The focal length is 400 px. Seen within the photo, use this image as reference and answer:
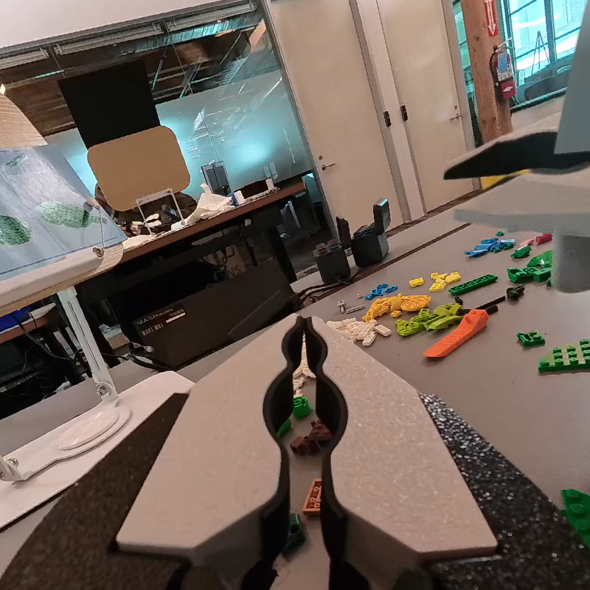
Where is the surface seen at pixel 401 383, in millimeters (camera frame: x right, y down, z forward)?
(26, 23, 96)

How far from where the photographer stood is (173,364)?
614 mm

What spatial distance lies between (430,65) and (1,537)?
568.0 centimetres

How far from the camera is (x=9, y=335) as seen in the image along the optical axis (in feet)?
4.958

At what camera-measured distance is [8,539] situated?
0.931 feet

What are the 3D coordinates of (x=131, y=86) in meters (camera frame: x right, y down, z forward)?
(-0.559, -0.688, 1.545)

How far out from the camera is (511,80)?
352.0cm

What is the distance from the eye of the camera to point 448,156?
517.0cm

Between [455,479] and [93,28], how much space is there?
434.0 centimetres

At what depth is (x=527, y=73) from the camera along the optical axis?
5330mm

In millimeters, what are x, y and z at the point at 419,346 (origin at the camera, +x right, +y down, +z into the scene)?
(111, 49, 350)

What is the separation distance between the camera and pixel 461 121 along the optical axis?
5.249 metres

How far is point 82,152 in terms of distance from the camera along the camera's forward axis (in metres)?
3.676

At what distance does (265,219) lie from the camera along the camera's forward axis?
1923 mm
